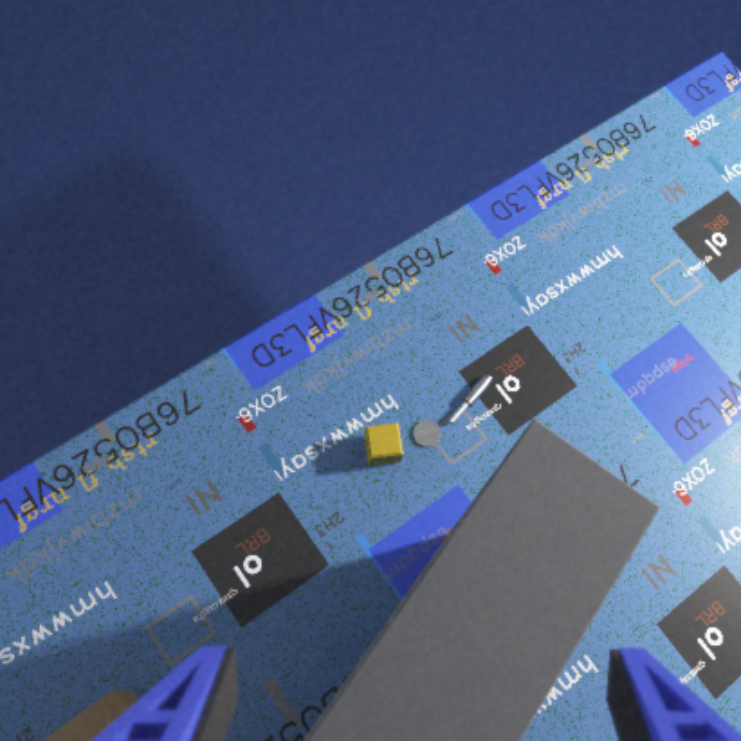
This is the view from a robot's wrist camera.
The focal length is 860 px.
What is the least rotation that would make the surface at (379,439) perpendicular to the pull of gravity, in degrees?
1
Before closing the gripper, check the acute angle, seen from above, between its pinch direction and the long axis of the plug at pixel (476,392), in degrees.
51
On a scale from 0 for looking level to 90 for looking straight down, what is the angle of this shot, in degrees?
69
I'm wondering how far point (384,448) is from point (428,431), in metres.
0.039
